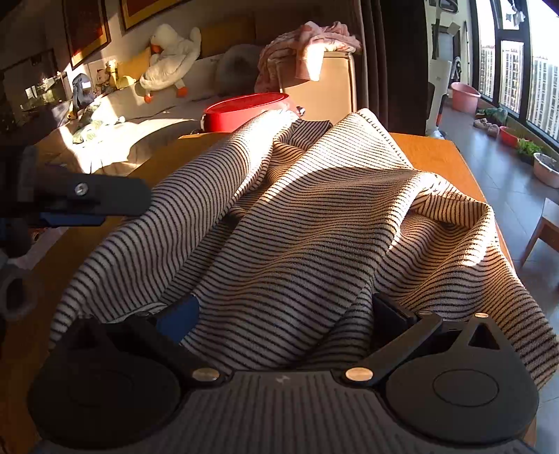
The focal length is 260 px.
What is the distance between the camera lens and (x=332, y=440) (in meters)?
0.04

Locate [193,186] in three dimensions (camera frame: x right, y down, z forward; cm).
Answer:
(-5.4, -3.1, 15.0)

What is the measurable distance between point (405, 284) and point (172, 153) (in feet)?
1.50

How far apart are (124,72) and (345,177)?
2.27 m

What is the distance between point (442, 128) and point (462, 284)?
8.075 feet

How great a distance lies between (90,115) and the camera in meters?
1.54

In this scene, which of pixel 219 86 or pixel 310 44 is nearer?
pixel 310 44

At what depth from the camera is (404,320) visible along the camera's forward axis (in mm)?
91

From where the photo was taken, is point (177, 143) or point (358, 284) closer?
point (358, 284)

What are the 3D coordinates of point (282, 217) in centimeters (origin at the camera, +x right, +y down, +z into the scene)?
(0.0, -1.2, 15.4)

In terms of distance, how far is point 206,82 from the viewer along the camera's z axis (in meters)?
1.33

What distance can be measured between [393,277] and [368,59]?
3.174 feet

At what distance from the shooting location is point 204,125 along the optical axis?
0.58 meters

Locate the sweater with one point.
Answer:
(314,226)

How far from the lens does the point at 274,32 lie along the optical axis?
1.19 meters

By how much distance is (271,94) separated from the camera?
64.0 cm

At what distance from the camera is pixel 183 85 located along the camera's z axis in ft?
4.49

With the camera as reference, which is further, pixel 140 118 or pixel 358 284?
pixel 140 118
